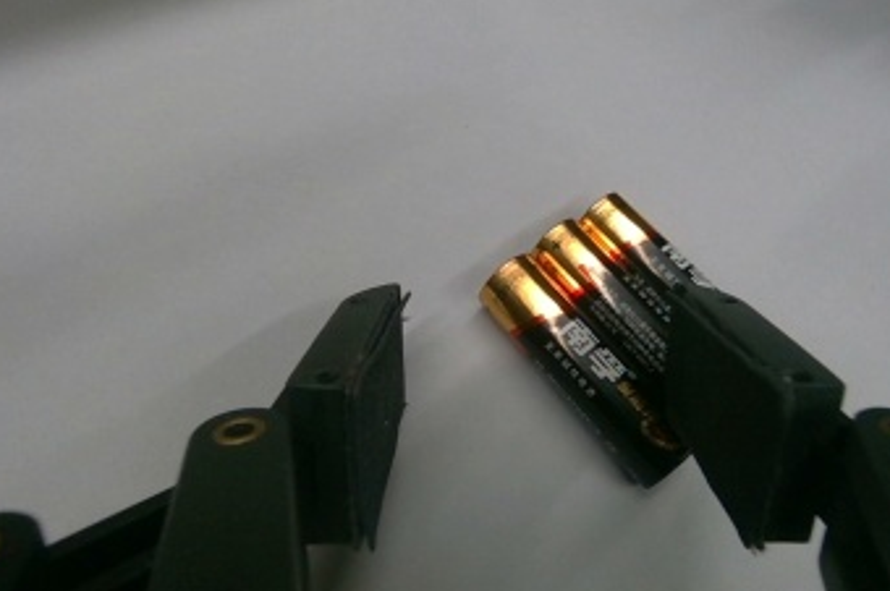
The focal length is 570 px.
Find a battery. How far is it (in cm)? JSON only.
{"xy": [535, 315], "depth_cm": 11.4}
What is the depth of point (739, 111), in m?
0.173
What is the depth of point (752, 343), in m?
0.075
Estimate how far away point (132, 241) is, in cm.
11.5
